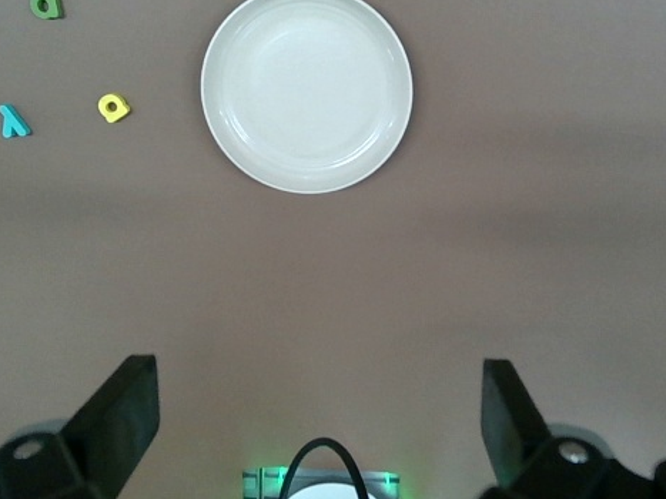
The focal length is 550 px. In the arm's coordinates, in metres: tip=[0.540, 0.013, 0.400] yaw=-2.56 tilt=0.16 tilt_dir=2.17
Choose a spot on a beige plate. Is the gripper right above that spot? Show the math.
Beige plate: at (307, 87)
Spot straight below the gripper: (344, 119)
Error right in the picture ≈ -0.035 m
Error up in the picture ≈ 0.032 m
Picture right, in the arm's axes = (cos(yaw), sin(yaw)) = (cos(-2.56), sin(-2.56)) = (-0.836, -0.549)
Picture up, in the arm's axes = (-sin(yaw), cos(yaw)) = (0.549, -0.836)
Move = error right · picture right + error up · picture up = -0.035 · (-0.836, -0.549) + 0.032 · (0.549, -0.836) = (0.047, -0.008) m
Target = tip + move = (0.540, 0.013) + (0.047, -0.008) = (0.587, 0.005) m
Length of the move = √(0.047² + (-0.008)²) = 0.048 m
Lined up (within 0.02 m)? 0.048 ≥ 0.02, so no
